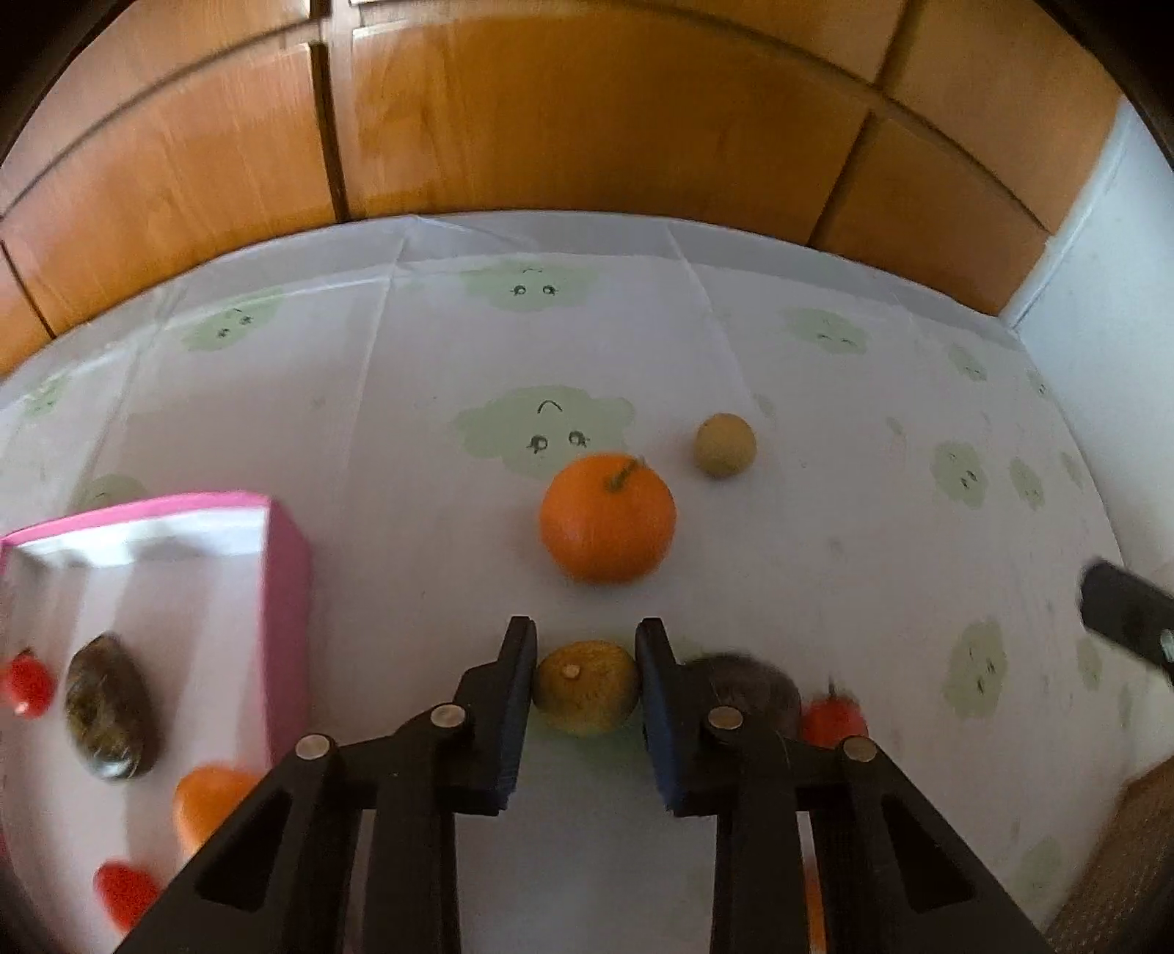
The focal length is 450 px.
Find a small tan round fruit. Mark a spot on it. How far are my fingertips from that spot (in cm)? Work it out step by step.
Where the fingertips would meet: at (581, 628), depth ≈ 13.1 cm
Small tan round fruit: at (725, 445), depth ≈ 15.6 cm
Ahead = object depth - fingertip depth = 15.6 - 13.1 = 2.5 cm
Right of the fingertips ≈ 5.2 cm
Down from the fingertips ≈ -5.9 cm
Distance = √(ahead² + right² + down²) = √(2.5² + 5.2² + (-5.9)²) = 8.3 cm
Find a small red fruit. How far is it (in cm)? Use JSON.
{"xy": [833, 721], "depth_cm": 10.8}
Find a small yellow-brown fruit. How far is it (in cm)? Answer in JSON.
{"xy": [585, 696], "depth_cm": 9.8}
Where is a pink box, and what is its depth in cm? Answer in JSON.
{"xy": [287, 573], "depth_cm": 10.8}
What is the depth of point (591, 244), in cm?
23.4
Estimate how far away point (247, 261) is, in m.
0.203
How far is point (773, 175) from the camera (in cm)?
25.2
